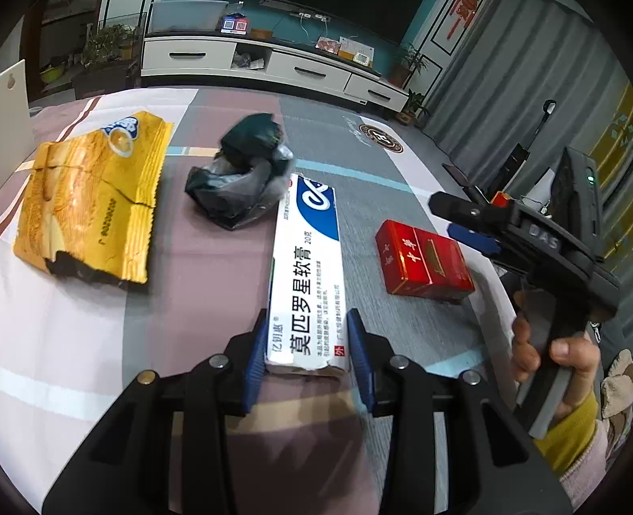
The distance between the lens and pixel (186,151) is 0.184 m.
Pixel (154,186) is at a depth of 0.109 m.
The segment joining pixel (186,151) and pixel (439,239) has a length of 0.241 m.
Pixel (262,83) sits 1.349 m from the camera.
The distance from the camera to pixel (439,239) is 0.203 m.
Relative to the camera, pixel (284,277) sits at a depth of 0.123 m.
